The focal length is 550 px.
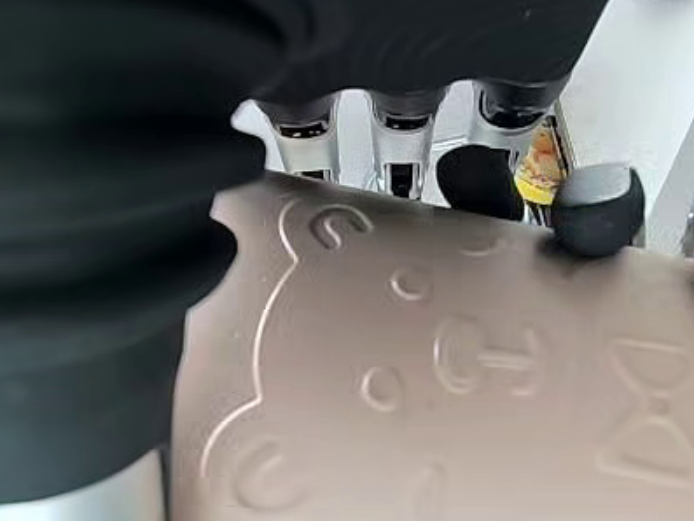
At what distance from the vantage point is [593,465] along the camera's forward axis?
3.54 inches

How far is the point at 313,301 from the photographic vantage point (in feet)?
0.340

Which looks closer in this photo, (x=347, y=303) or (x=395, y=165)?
(x=347, y=303)

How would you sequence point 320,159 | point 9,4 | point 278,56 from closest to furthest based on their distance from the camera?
1. point 9,4
2. point 278,56
3. point 320,159

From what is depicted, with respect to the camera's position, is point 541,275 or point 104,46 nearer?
point 104,46

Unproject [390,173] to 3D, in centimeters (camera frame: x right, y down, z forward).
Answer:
(1.3, -2.6, 16.7)

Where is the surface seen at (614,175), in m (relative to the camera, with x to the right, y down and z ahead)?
(0.054, -0.017, 0.112)

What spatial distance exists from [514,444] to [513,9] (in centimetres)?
6.8

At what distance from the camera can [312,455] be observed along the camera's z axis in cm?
9.1

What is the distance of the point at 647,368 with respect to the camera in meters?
0.097

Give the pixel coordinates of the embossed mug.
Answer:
[546,439]

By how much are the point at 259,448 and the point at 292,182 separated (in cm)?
5.4

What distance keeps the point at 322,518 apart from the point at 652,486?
56 mm

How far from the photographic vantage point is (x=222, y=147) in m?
0.062

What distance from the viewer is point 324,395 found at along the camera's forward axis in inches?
3.75

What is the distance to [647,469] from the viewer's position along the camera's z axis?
89 millimetres

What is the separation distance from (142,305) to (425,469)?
2.20 inches

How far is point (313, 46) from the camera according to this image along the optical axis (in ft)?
0.241
